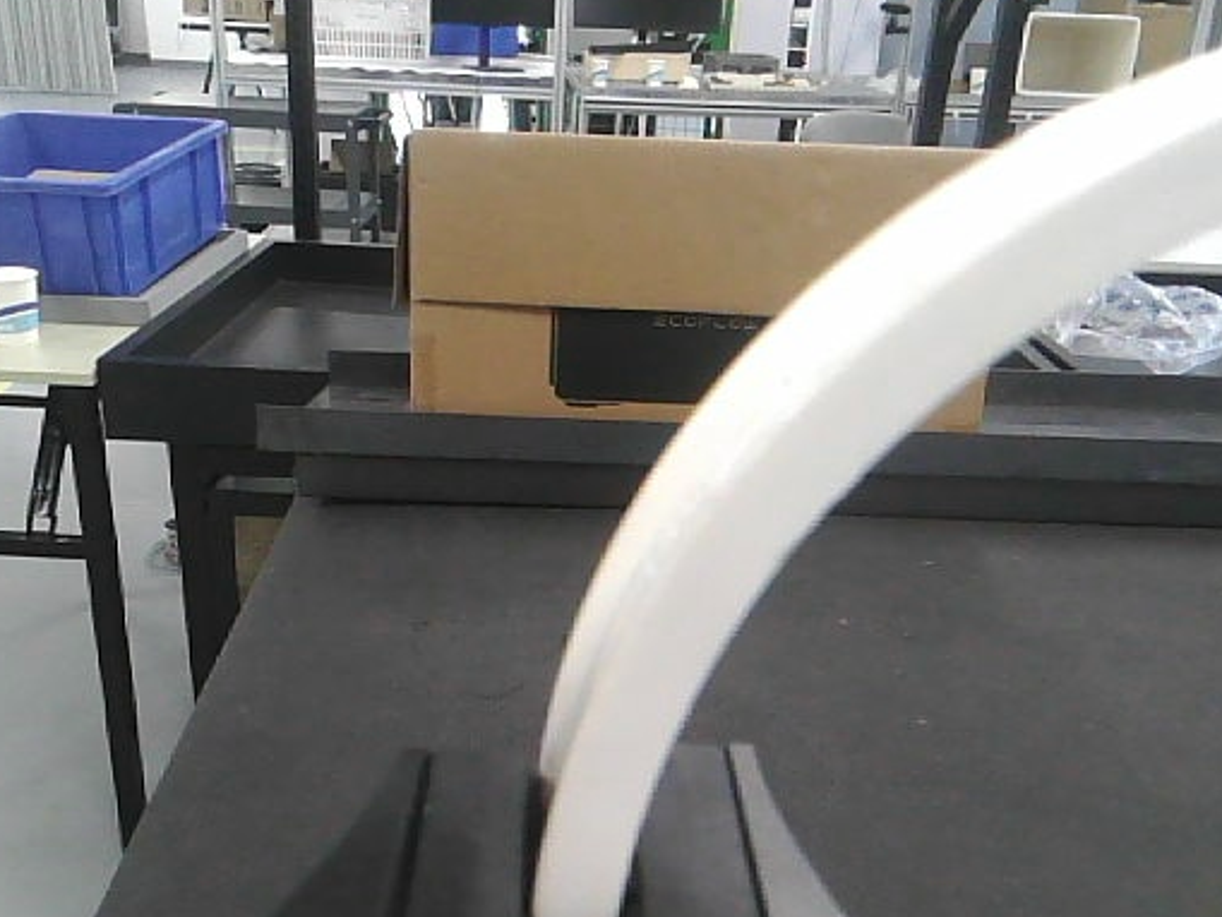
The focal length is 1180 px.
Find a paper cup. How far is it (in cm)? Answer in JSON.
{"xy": [8, 289], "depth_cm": 137.5}
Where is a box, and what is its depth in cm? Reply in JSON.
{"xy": [589, 274], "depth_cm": 90.1}
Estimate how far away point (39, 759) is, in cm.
174.9
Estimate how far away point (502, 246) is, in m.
0.89
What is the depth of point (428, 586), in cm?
83.4
